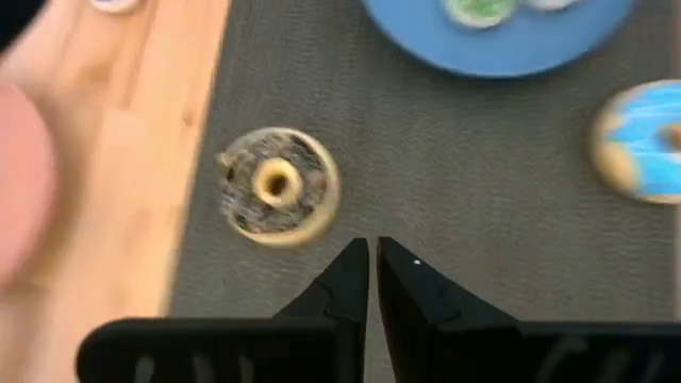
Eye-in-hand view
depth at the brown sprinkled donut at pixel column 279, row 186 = 9.2 in
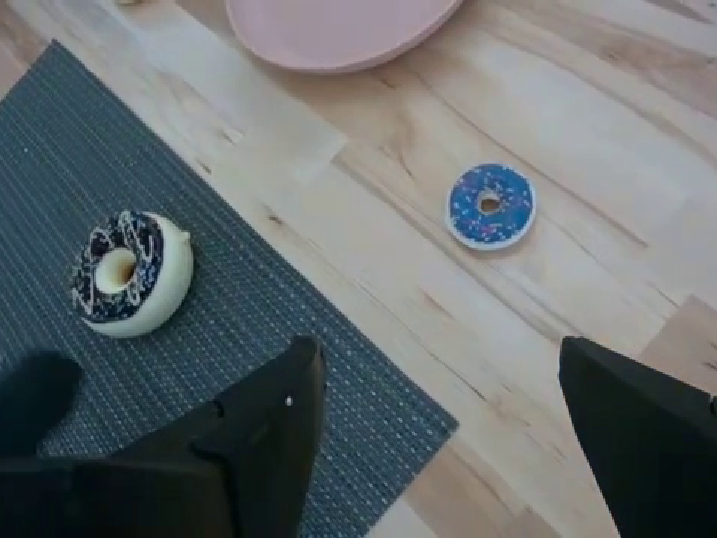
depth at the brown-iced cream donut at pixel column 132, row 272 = 12.5 in
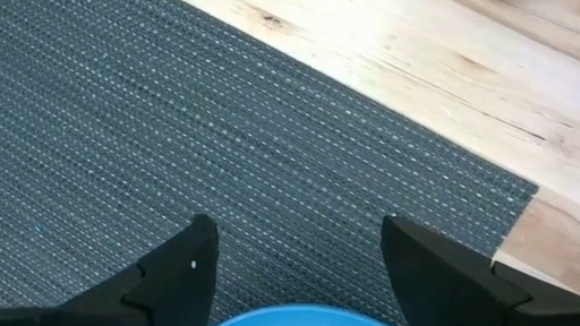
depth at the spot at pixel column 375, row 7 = 8.6 in
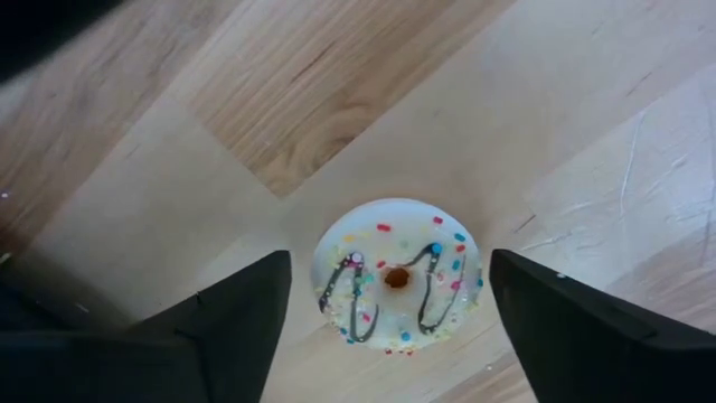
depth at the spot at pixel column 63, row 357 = 1.4 in
